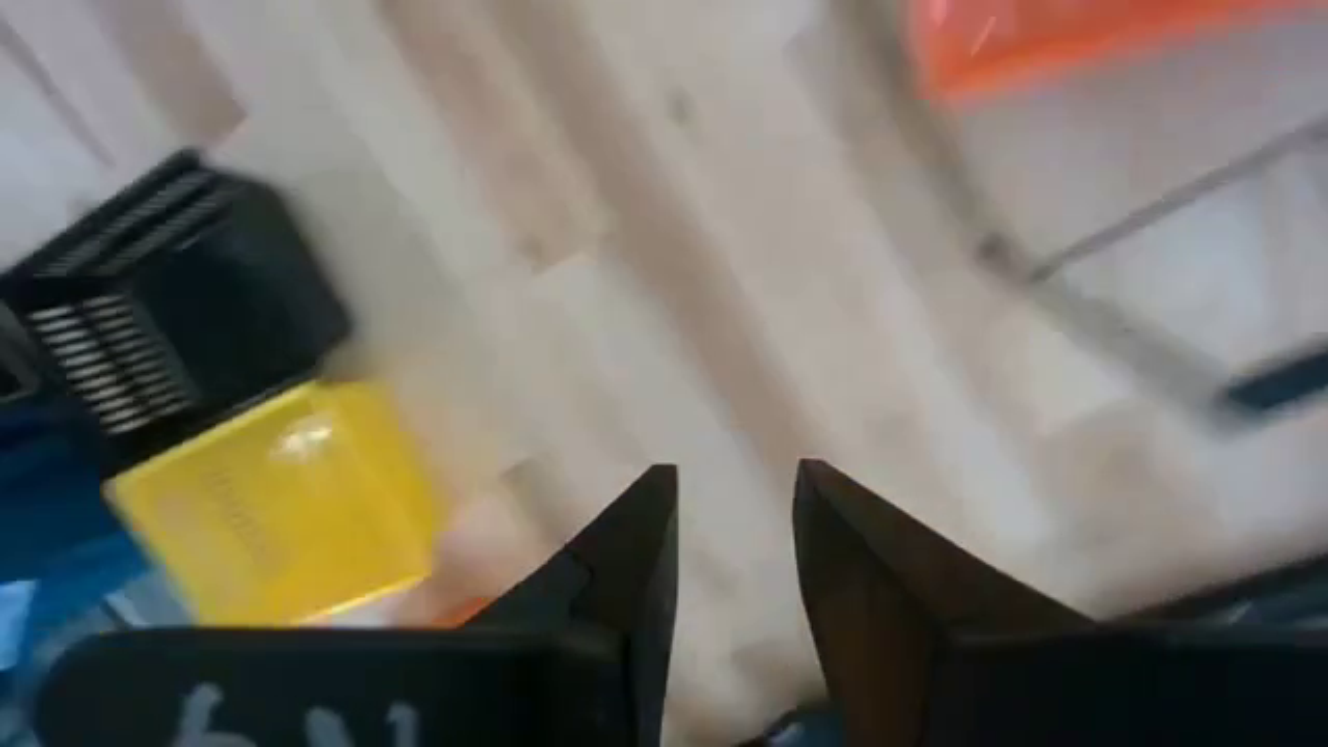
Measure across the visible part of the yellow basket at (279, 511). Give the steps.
Actual size: about 15.1 cm
Opposite edges: (173, 576), (416, 453)
Size in pixels = sqrt((416 - 173)^2 + (576 - 453)^2) = 272 px
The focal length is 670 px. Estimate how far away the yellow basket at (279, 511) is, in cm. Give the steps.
Distance from the camera = focal length * actual size / size in pixels = 670 * 15.1 / 272 = 37.2 cm
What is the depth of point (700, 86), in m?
0.294
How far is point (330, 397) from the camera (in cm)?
33.9
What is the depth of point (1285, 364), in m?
0.282
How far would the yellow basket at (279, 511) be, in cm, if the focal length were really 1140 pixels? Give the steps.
Distance from the camera = focal length * actual size / size in pixels = 1140 * 15.1 / 272 = 63.3 cm
